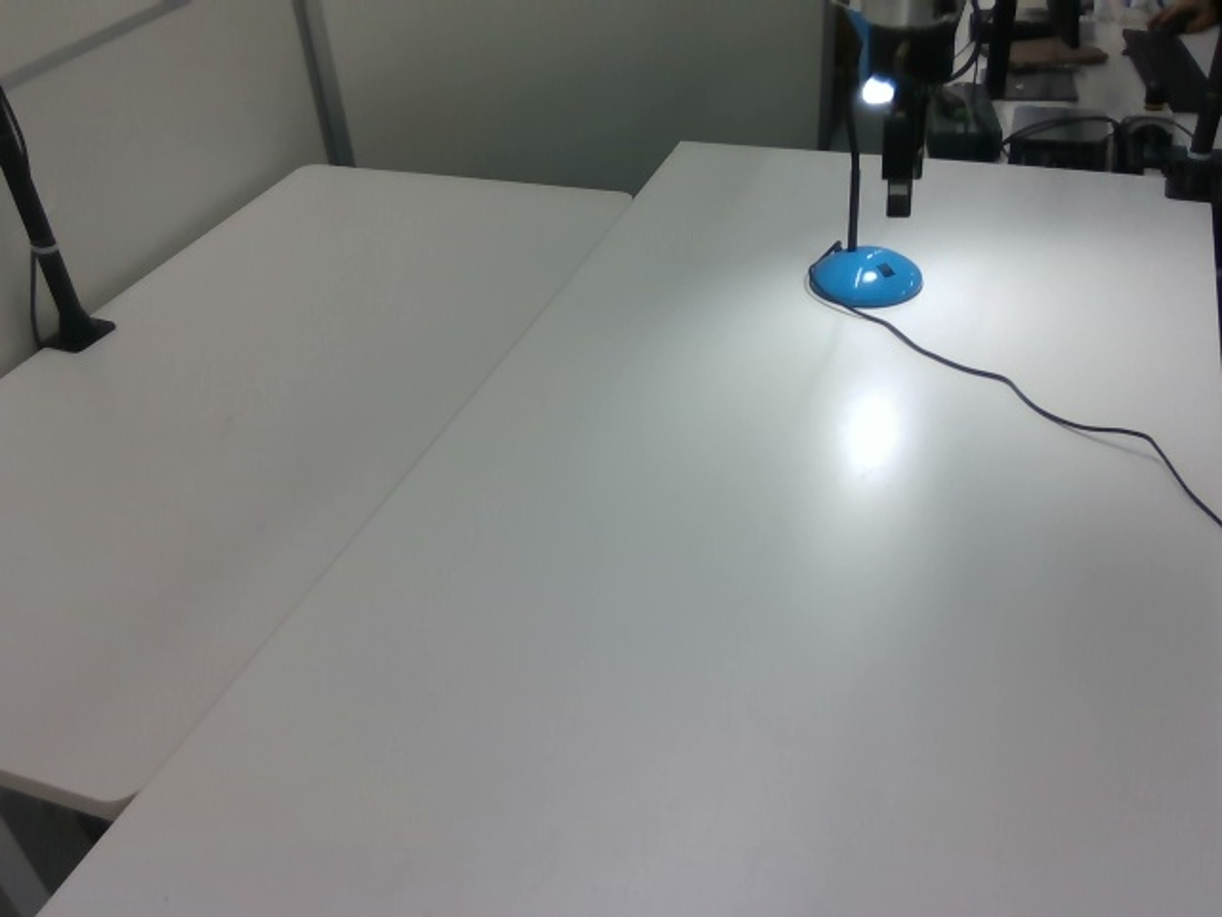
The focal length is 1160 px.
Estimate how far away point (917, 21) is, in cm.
97.7
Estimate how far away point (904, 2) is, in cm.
97.0
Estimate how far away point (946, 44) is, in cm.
100.2
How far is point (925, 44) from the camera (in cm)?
99.4
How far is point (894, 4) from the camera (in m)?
0.975
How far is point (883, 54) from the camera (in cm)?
101.2
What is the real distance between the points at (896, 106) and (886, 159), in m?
0.048
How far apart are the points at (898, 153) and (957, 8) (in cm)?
12.5
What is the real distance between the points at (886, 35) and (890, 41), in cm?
1.3
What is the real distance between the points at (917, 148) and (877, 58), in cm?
8.7
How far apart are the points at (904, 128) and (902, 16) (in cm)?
9.2
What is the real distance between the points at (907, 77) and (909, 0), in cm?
6.6
